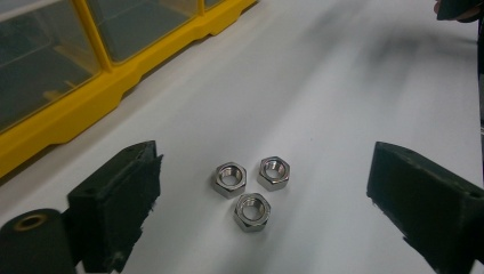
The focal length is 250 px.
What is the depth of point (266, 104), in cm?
22.5
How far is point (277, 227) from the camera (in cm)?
15.6
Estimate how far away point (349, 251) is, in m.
0.151
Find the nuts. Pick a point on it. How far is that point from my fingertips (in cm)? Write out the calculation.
Where the fingertips would meet: at (264, 151), depth ≈ 11.2 cm
Nuts: at (252, 220), depth ≈ 14.7 cm
Forward = object depth − fingertip depth = 14.7 − 11.2 = 3.5 cm
Right of the fingertips ≈ -0.4 cm
Down from the fingertips ≈ 4.4 cm
Straight-line distance = √(forward² + right² + down²) = √(3.5² + (-0.4)² + 4.4²) = 5.6 cm
